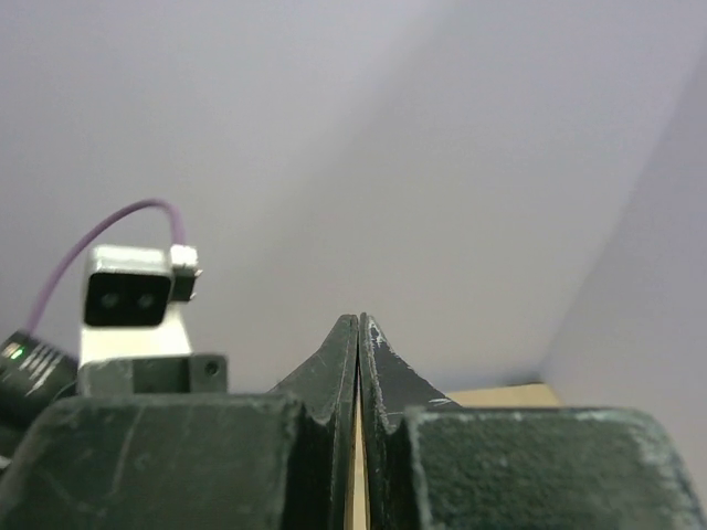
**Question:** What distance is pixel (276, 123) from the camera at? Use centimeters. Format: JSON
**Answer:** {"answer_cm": 52}

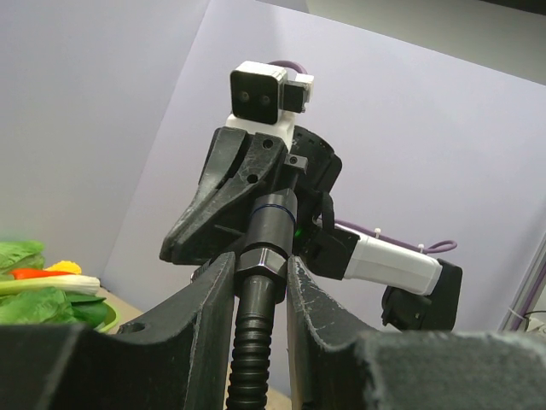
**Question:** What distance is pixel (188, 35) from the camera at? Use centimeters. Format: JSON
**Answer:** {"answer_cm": 95}

